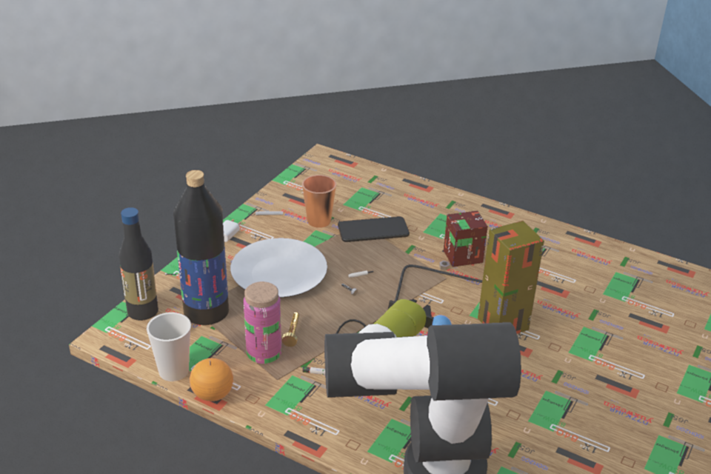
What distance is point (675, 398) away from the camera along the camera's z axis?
5.623ft

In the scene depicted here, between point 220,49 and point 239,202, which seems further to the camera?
point 220,49

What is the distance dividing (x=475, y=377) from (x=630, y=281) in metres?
0.838

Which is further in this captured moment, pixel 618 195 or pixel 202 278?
pixel 618 195

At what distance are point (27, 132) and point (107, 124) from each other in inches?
13.58

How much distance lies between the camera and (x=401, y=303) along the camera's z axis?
168.4cm

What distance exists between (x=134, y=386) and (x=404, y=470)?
1.638m

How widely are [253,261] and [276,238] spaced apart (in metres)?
0.078

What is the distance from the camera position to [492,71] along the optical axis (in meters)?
4.811

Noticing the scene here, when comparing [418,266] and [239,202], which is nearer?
[418,266]

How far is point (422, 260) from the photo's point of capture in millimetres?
2027

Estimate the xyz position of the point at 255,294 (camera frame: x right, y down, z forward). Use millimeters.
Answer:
(-174, 100, 1684)

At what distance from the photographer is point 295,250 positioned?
6.628ft

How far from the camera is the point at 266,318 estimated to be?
1688 millimetres

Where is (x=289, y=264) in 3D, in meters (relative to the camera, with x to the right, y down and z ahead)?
(-0.136, 0.057, 1.993)

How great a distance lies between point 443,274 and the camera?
1.990 m

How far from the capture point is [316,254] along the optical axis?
2001mm

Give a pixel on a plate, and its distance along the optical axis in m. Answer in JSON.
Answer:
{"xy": [280, 265], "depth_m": 1.990}
